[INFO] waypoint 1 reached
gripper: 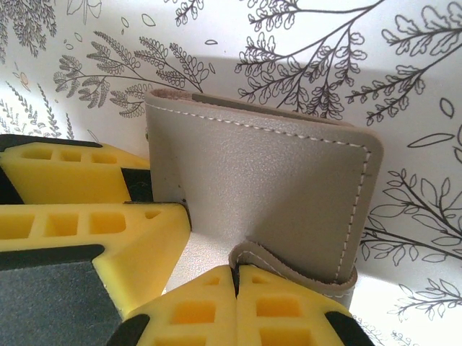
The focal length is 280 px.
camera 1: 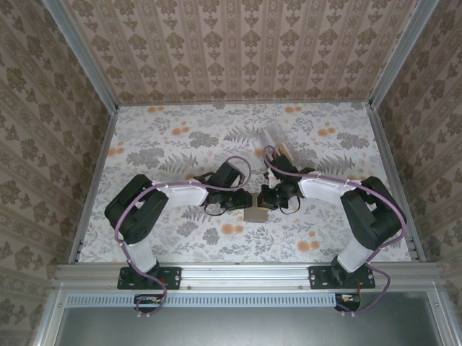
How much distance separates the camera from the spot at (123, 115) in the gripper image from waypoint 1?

13.2 cm.

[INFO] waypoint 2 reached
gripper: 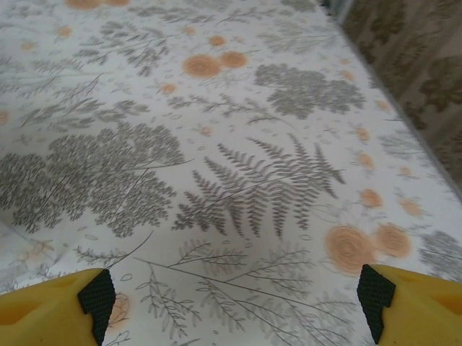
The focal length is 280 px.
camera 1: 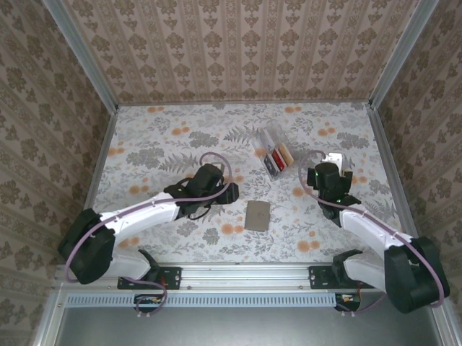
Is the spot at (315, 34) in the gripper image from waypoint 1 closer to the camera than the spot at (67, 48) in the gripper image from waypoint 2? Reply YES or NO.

YES.

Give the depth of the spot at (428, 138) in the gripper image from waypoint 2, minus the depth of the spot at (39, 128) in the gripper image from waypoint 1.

17.8 cm.

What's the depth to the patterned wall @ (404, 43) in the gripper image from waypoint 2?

38.4 cm.

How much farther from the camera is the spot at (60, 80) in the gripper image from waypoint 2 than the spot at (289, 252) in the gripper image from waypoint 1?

18.4 cm.

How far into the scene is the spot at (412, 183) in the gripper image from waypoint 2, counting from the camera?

26.8 cm.

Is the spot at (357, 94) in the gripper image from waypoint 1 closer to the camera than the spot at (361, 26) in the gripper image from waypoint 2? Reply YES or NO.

YES.

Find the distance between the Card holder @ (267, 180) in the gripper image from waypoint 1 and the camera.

7.9 cm.

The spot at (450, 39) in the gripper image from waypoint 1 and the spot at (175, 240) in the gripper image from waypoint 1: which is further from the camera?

The spot at (175, 240) in the gripper image from waypoint 1.

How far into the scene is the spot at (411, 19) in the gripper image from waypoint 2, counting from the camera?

37.2 cm.

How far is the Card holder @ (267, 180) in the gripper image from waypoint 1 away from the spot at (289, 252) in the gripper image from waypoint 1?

2.4 cm.

